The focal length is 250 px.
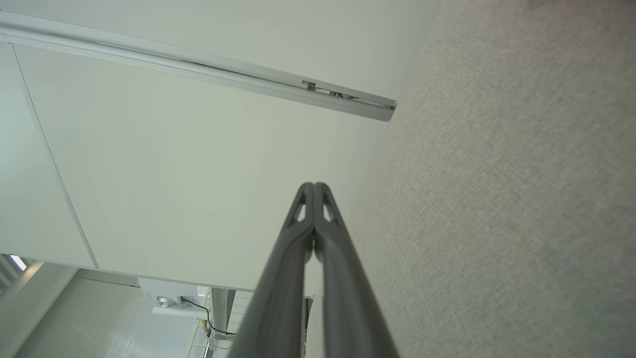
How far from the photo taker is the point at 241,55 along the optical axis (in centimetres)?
61.2

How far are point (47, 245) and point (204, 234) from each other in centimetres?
70.1

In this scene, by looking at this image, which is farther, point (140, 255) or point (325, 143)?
point (140, 255)

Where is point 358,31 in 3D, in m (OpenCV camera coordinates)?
(0.099, -0.340, 0.571)

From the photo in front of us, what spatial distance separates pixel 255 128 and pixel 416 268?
0.60 metres

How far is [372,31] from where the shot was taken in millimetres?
570

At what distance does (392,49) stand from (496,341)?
0.61 m

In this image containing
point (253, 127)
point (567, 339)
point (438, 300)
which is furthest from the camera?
point (253, 127)

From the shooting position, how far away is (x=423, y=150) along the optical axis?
10.46 inches

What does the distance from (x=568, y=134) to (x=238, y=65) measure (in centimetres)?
65.0

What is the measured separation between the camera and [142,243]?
39.35 inches

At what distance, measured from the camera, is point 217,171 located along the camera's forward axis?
79.7 centimetres

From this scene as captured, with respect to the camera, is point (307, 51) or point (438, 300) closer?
point (438, 300)

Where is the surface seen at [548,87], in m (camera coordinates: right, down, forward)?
(0.141, -0.053, 0.142)

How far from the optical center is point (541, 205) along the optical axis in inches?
5.34

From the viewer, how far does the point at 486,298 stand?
158 mm

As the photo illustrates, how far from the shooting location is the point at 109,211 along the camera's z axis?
0.90 metres

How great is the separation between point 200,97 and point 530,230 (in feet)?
2.38

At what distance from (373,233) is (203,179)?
0.66 m

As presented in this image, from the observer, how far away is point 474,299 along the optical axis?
166 millimetres

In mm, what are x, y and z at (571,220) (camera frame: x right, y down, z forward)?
(132, 23, 120)

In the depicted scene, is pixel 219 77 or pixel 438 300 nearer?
pixel 438 300

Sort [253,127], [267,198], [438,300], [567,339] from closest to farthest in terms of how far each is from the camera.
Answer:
[567,339] < [438,300] < [253,127] < [267,198]
